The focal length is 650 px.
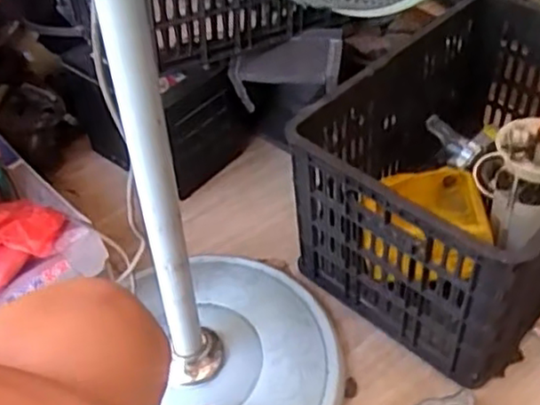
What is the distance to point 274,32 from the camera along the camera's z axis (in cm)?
100.3

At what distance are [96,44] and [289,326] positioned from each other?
467 millimetres

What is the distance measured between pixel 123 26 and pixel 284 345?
0.489 m

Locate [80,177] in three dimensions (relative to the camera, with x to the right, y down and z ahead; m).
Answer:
(-0.328, -0.044, 1.154)

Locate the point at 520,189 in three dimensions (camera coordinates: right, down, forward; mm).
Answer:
(339, -17, 871)

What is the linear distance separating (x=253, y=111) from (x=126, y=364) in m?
0.832

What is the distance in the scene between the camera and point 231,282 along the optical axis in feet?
3.043

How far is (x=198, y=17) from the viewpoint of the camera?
90.9cm

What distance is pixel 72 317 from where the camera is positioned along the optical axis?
359 millimetres

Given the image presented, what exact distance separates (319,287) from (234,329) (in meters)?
0.154

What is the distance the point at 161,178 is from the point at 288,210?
464 millimetres

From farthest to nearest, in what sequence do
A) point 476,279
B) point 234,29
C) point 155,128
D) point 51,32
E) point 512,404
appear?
point 51,32
point 234,29
point 512,404
point 476,279
point 155,128

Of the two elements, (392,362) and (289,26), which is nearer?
(392,362)

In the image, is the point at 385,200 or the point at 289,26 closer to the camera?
the point at 385,200

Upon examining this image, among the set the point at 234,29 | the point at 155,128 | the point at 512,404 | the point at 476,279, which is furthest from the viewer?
the point at 234,29

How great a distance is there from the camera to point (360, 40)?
3.576 ft

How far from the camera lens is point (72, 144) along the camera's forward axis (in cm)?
117.9

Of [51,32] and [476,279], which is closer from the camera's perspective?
[476,279]

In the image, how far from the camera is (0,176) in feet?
2.960

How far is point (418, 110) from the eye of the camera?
1.052 meters

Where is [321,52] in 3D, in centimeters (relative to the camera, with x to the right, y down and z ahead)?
(8.0, -22.8, 99.5)

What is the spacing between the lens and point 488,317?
737 millimetres

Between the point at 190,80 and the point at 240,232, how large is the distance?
9.86 inches
